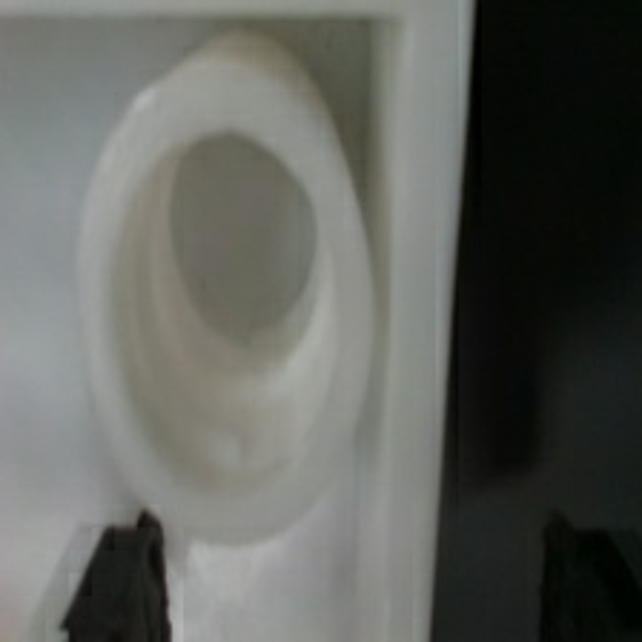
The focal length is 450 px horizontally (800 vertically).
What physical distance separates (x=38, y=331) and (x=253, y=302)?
3.9 centimetres

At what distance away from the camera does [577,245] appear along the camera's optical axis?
8.4cm

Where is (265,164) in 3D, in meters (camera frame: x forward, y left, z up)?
(0.074, 0.010, 0.014)

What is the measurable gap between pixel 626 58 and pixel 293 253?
0.059 m

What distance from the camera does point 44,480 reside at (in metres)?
0.088

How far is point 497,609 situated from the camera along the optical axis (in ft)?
0.341

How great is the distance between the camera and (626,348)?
0.294 feet

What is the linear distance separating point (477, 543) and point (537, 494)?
0.014m

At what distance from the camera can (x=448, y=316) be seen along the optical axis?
86 mm

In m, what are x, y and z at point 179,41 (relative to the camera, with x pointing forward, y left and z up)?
(0.071, 0.023, 0.024)

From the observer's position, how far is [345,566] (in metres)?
0.098

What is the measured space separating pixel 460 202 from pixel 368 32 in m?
0.024

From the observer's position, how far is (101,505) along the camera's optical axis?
90mm

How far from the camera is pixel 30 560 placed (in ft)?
0.304

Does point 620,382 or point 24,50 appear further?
point 620,382

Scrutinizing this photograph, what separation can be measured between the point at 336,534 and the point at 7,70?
2.98 inches

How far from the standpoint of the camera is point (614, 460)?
9.6 cm

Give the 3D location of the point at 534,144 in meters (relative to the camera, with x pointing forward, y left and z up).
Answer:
(0.079, -0.036, 0.017)

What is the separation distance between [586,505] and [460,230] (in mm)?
48
